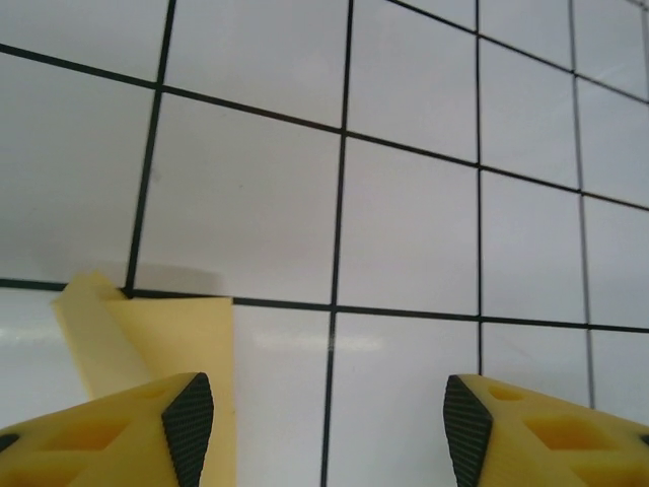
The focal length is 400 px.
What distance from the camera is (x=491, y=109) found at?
280mm

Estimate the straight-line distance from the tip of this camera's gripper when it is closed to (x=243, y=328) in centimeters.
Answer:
10.9

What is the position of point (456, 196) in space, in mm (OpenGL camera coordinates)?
(86, 32, -257)

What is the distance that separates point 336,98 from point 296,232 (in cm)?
8.4

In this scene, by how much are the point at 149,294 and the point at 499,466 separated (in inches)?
6.24

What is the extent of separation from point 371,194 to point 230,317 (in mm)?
105

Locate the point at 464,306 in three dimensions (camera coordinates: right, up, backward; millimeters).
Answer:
(88, -38, -247)

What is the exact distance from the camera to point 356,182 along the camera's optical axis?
230 millimetres

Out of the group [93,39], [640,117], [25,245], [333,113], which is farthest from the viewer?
[640,117]

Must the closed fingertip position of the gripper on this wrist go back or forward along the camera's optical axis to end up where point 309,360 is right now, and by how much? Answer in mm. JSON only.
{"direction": "forward", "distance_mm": 111}

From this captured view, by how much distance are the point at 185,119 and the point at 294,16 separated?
92mm

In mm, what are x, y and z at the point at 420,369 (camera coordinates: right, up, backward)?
(56, -71, -229)

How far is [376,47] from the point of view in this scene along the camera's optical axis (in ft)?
0.818

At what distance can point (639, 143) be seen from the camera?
1.121ft

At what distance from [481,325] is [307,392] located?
0.390 ft

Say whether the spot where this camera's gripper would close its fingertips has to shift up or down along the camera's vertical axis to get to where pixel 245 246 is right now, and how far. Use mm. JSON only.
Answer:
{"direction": "up", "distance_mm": 34}

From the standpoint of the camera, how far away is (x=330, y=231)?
220 millimetres

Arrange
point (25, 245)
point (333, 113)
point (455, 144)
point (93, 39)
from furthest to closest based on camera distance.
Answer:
point (455, 144), point (333, 113), point (93, 39), point (25, 245)

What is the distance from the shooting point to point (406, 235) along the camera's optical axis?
0.238m

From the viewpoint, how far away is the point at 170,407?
7.3 cm

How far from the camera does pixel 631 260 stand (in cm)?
31.5

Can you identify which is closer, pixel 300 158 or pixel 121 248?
pixel 121 248

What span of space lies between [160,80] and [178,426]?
176 millimetres

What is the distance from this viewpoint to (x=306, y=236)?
8.42 inches

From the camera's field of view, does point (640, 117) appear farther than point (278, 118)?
Yes

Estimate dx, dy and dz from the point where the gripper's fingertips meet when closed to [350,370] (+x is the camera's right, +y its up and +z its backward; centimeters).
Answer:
(1.3, -3.2, -11.9)
